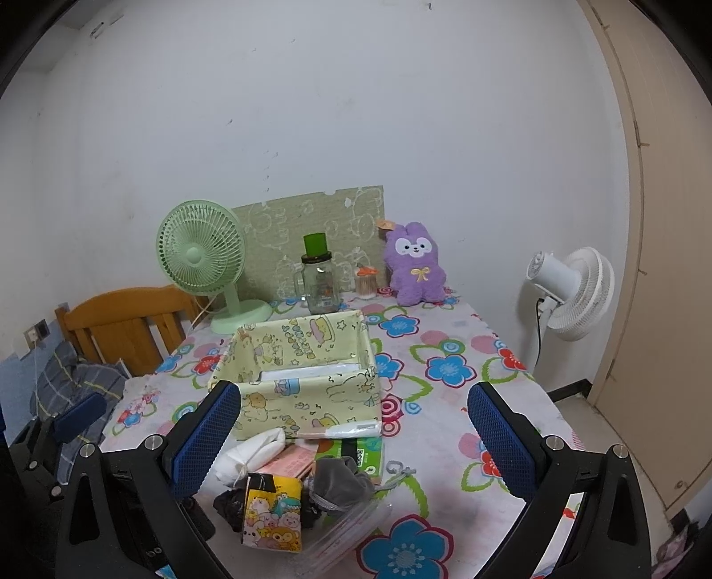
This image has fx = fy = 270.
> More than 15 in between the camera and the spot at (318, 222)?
yes
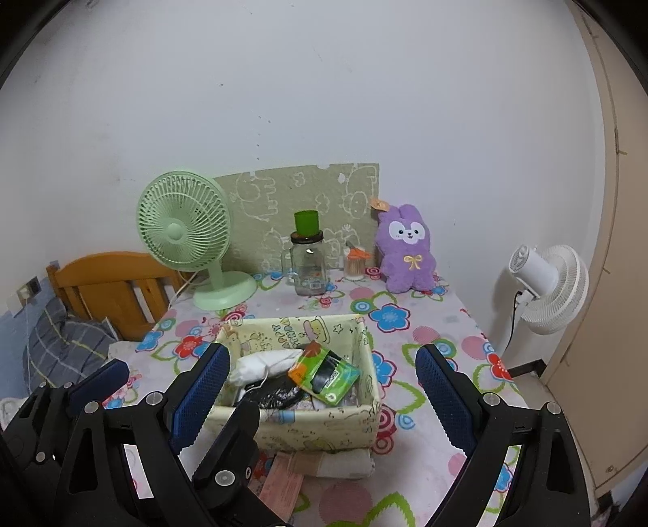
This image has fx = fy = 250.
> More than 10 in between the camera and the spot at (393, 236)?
yes
